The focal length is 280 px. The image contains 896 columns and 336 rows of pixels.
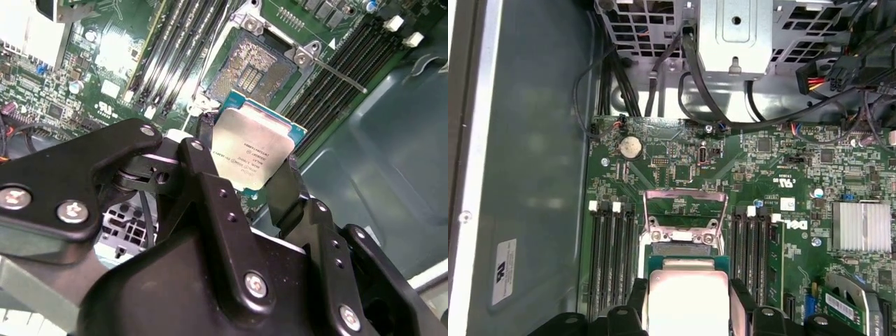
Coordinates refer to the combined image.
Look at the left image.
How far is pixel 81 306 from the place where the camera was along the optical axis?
5.5cm

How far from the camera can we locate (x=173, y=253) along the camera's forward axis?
0.067 meters

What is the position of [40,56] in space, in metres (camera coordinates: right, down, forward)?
(-0.141, -0.085, 0.210)

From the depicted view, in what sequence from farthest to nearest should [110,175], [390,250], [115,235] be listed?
[115,235], [390,250], [110,175]

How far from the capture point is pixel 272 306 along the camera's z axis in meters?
0.060

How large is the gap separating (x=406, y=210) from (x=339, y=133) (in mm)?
102

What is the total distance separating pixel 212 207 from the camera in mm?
79

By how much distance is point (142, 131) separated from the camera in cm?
10.4

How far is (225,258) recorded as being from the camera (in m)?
0.065

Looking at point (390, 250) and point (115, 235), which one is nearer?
point (390, 250)

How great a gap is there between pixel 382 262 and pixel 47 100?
268 mm

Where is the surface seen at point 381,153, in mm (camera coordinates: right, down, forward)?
(111, -9, 193)

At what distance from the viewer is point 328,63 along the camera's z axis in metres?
0.215

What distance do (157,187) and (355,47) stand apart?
18.8 cm

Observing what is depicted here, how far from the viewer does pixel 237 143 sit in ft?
0.470

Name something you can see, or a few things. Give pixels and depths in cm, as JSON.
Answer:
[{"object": "cpu", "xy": [257, 148], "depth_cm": 14.5}, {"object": "thin metal locking lever", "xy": [340, 74], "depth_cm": 21.9}]

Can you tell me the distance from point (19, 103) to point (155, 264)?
25.4cm

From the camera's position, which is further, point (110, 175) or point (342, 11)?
point (342, 11)
